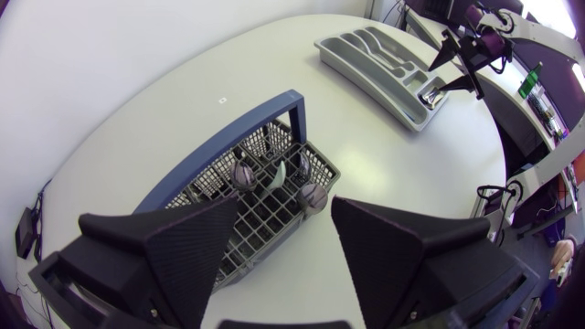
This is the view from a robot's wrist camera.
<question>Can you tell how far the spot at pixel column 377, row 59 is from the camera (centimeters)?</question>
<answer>52.6</answer>
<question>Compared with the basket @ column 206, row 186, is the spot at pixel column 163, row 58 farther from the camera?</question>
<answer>Yes.</answer>
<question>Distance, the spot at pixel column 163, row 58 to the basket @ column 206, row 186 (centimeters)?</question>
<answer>52.4</answer>
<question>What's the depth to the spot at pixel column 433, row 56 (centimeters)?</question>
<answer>60.5</answer>
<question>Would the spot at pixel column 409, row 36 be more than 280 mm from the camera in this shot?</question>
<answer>Yes.</answer>
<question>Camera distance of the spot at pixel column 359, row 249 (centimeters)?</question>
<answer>7.4</answer>
